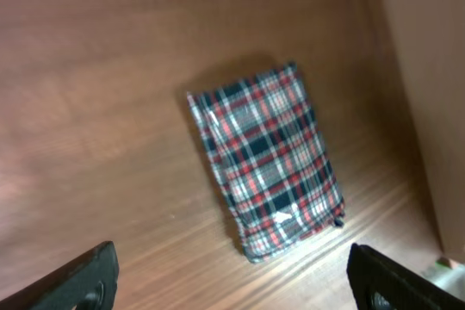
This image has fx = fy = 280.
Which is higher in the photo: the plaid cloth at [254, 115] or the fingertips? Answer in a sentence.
The plaid cloth at [254, 115] is higher in the photo.
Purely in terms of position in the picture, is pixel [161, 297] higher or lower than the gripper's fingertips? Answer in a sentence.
Pixel [161, 297] is lower in the picture.
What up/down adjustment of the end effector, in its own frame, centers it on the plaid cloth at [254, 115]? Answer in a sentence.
It's 2.4 centimetres down.
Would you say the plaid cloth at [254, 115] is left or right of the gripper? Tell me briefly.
Should be right.
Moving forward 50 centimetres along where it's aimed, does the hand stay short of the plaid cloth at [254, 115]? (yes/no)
no
